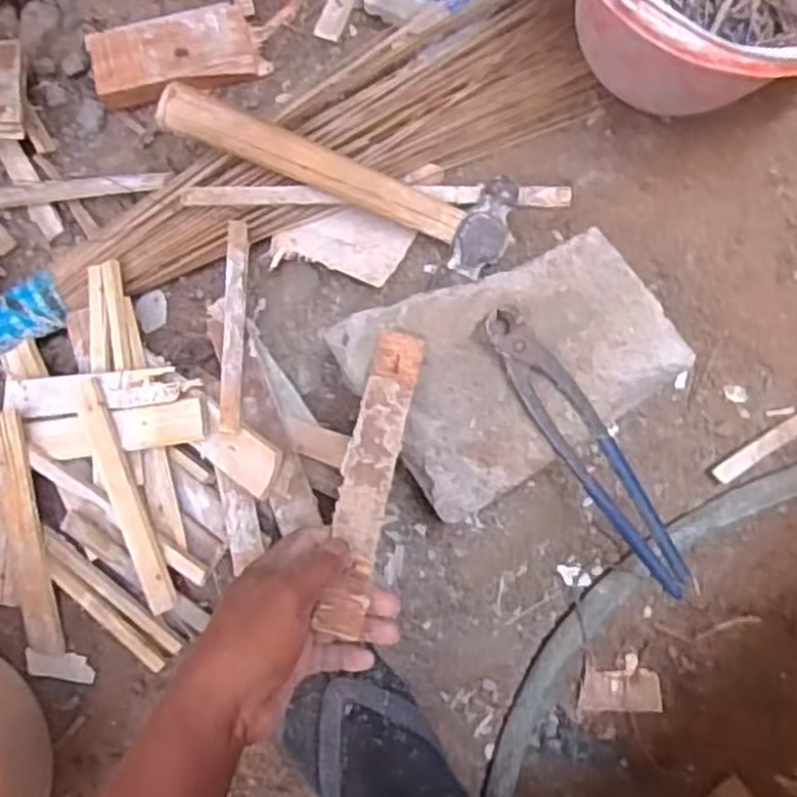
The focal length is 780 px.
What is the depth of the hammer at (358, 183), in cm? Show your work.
Edge pixels: (163, 128), (511, 233)
True size across the line of sight ≈ 28.7 cm
Apparent size = √((511 - 163)² + (233 - 128)²) = 363 px
Distance from the camera = focal length × true size / apparent size = 780 × 28.7 / 363 = 61.7 cm
